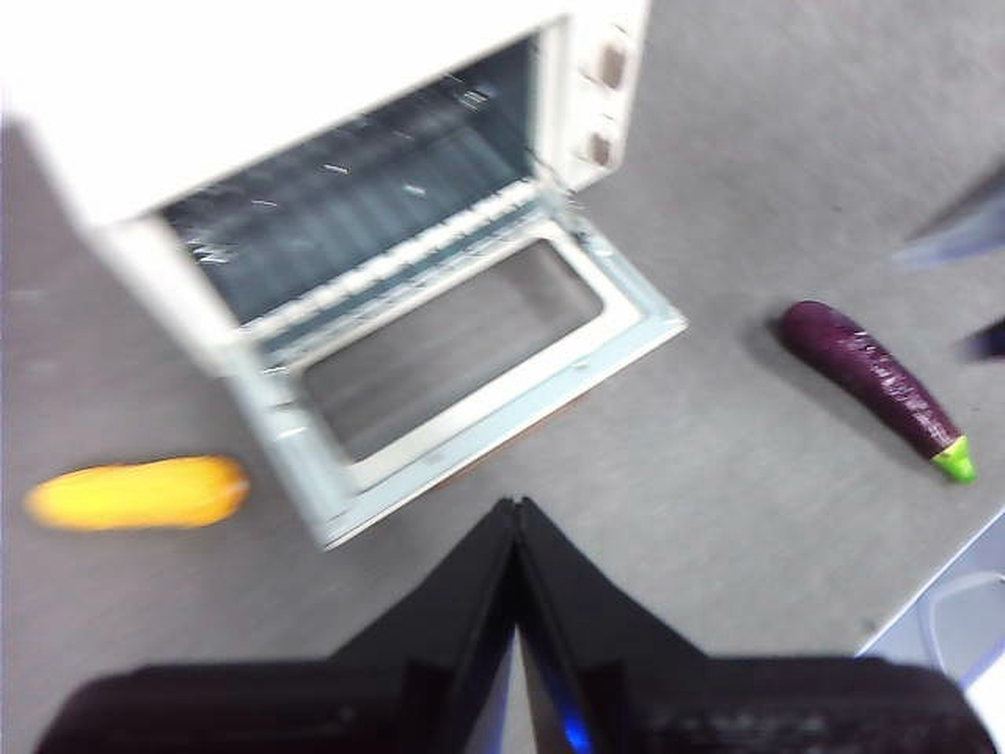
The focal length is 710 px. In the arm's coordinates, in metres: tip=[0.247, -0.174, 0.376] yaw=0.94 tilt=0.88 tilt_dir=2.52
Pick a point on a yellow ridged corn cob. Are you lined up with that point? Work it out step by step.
Yellow ridged corn cob: at (197, 490)
Spot straight below the gripper: (526, 723)
Offset right in the picture ≈ -0.211 m
Offset up in the picture ≈ 0.135 m
Picture right, in the arm's axes = (cos(yaw), sin(yaw)) = (cos(0.94), sin(0.94)) = (0.590, 0.808)
Picture up, in the arm's axes = (-sin(yaw), cos(yaw)) = (-0.808, 0.590)
Move = offset right · picture right + offset up · picture up = -0.211 · (0.590, 0.808) + 0.135 · (-0.808, 0.590) = (-0.234, -0.091) m
New position = tip + move = (0.247, -0.174) + (-0.234, -0.091) = (0.013, -0.265) m
Length of the move = √((-0.234)² + (-0.091)²) = 0.251 m
Lined up (within 0.02 m)? 0.251 ≥ 0.02, so no
